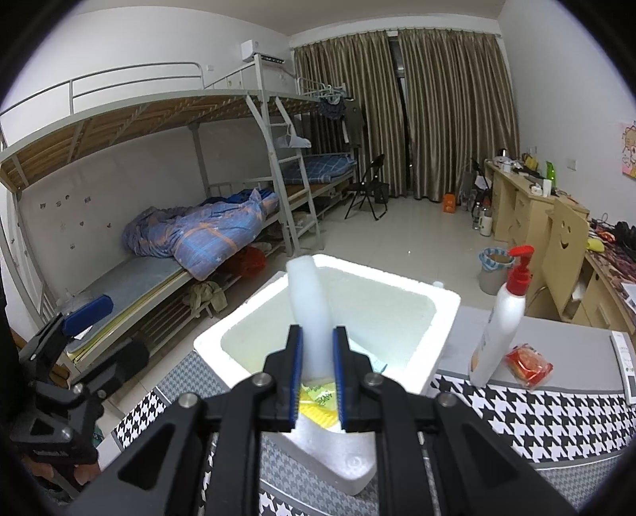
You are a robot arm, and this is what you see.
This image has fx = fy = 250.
* **point (x=507, y=144) depth (metres):** 2.25
* **point (x=153, y=217) depth estimate (metres):** 1.61
* **camera depth of point (x=196, y=330) (metres):** 1.52
* **camera depth of point (x=313, y=75) (metres):** 3.01
* **point (x=290, y=70) distance from viewpoint (metres):** 3.01
* **more distant of point (x=289, y=322) / point (x=174, y=129):** point (x=174, y=129)
